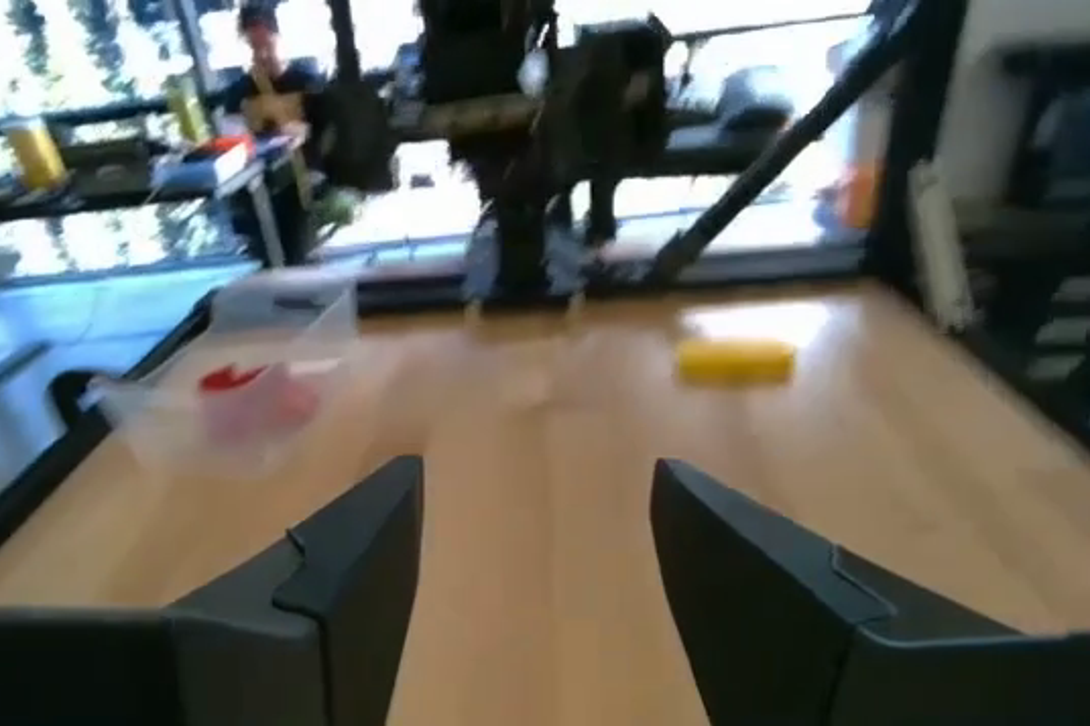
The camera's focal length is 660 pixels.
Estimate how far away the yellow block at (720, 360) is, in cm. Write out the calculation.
Physical size ≈ 9.4 cm
Opposite edges: (676, 360), (794, 360)
Apparent size = 794 - 676 = 118 px
Distance = focal length · physical size / apparent size = 660 · 9.4 / 118 = 52.6 cm
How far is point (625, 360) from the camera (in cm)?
58.5
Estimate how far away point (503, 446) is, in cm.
49.7
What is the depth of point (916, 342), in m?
0.555
